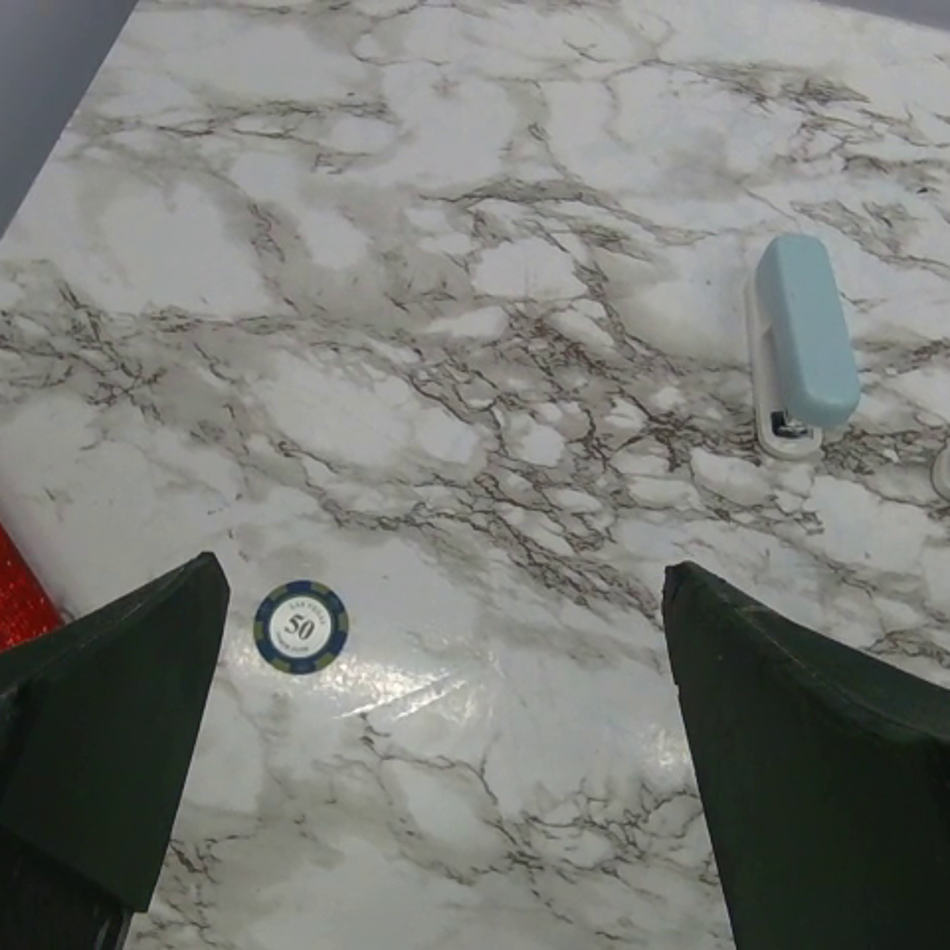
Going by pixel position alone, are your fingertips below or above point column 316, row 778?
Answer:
Above.
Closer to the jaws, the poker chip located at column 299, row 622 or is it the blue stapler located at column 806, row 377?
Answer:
The poker chip.
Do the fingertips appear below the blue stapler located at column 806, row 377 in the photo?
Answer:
Yes.
